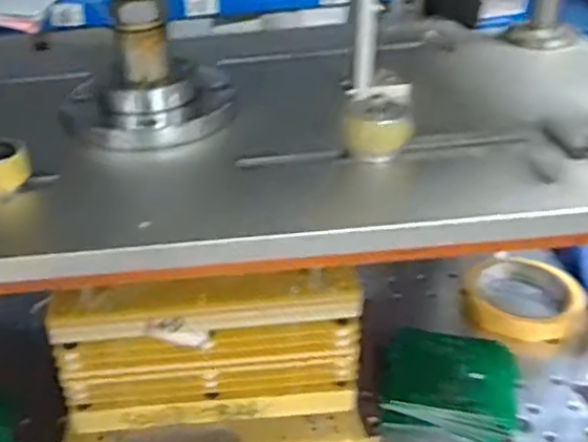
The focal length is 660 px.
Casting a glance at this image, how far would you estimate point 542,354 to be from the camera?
0.579m

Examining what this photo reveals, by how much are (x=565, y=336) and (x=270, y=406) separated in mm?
267

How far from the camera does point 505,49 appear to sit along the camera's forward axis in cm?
61.3

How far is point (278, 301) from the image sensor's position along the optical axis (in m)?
0.418

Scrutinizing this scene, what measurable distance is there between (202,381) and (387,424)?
15.2 centimetres

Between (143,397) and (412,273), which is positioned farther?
(412,273)

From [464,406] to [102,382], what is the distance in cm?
26.8

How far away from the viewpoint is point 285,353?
17.44 inches

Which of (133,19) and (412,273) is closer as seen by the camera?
(133,19)

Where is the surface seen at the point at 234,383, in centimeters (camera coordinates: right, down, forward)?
(-4.2, 11.0, 45.0)

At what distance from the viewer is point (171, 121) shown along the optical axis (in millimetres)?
483

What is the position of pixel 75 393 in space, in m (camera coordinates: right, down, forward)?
(-0.147, 0.115, 0.428)

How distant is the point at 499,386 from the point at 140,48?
1.195 ft

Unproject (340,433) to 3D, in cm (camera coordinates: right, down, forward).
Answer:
(3.1, 15.4, 49.6)

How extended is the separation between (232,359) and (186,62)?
0.752ft

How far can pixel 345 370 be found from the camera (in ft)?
1.498

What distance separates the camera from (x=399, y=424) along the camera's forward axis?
1.675 ft

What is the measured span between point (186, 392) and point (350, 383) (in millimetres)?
113

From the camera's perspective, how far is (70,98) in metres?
0.485

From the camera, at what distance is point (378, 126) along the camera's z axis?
42.0 centimetres
